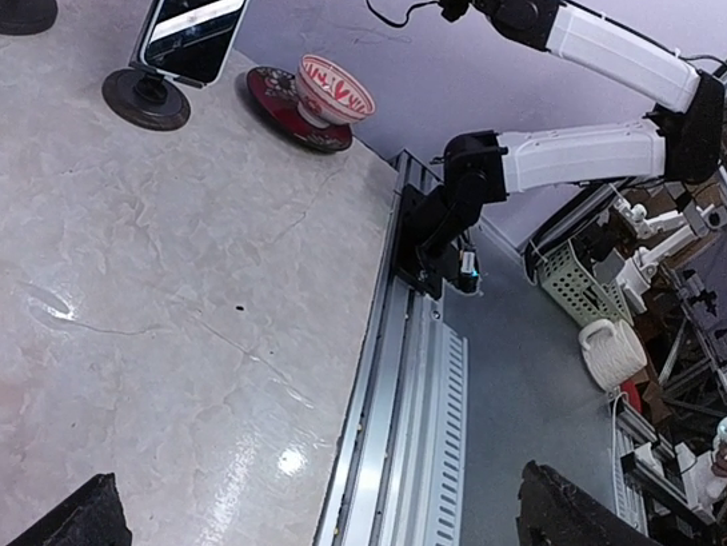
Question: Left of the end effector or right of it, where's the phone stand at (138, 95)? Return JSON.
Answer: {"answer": "left"}

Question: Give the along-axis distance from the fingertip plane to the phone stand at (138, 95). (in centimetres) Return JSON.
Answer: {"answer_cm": 38}

